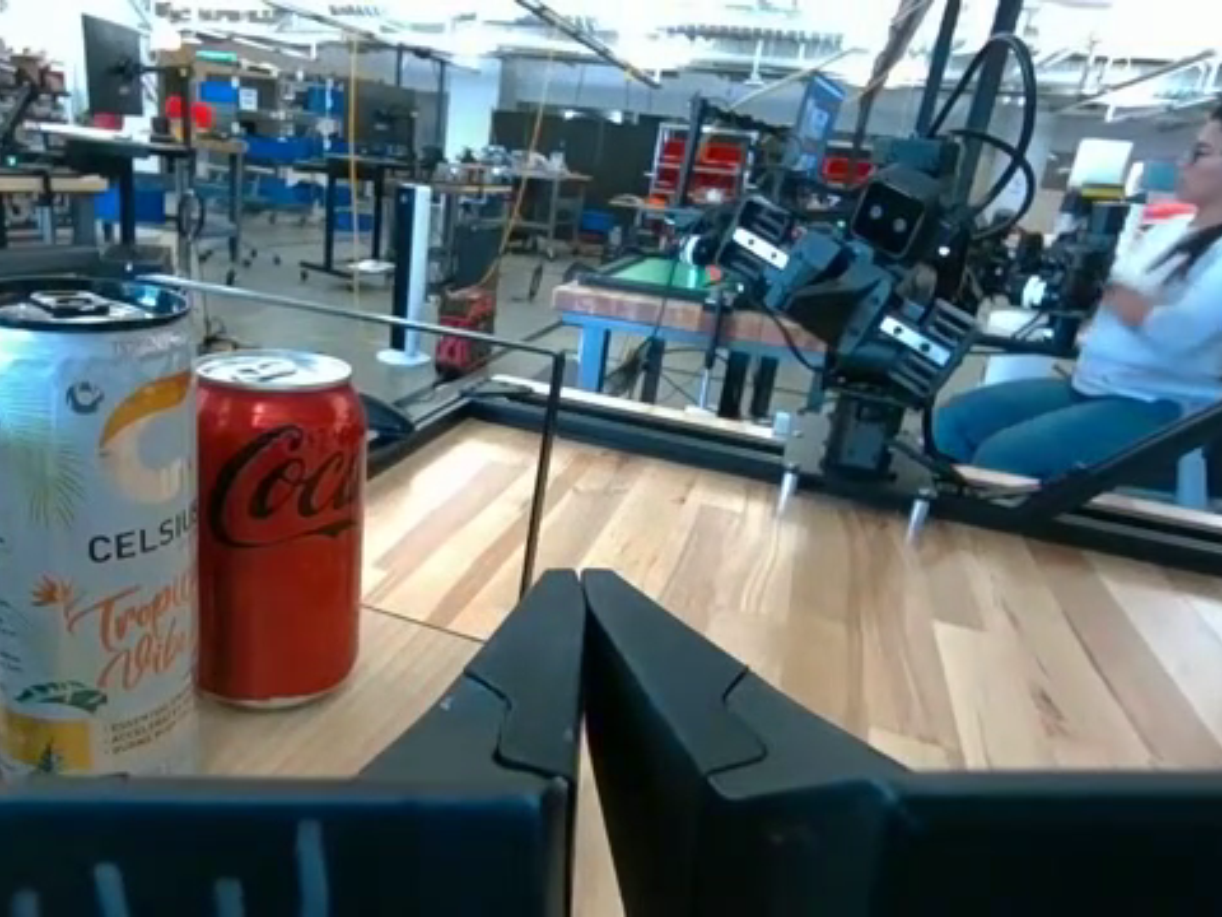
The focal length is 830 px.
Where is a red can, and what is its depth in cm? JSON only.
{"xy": [278, 403], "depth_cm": 26.8}
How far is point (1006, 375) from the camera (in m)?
1.737
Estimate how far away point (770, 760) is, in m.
0.059
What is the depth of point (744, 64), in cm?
413.8
